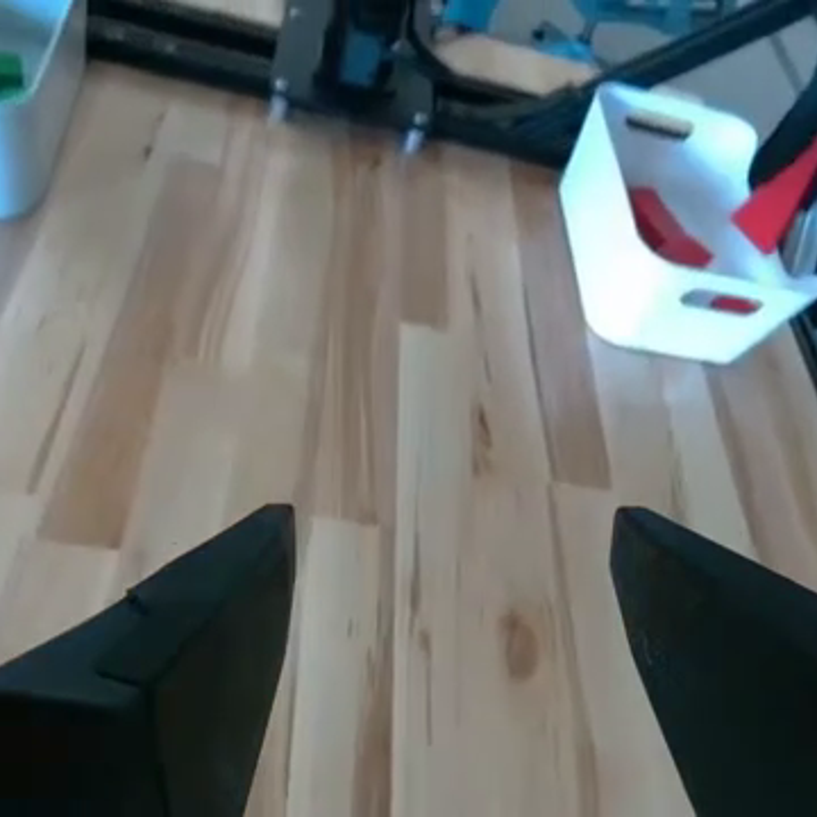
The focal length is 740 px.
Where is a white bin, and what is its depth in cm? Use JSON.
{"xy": [650, 296], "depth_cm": 46.7}
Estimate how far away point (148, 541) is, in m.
0.351
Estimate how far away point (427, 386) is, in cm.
44.8
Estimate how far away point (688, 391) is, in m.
0.505
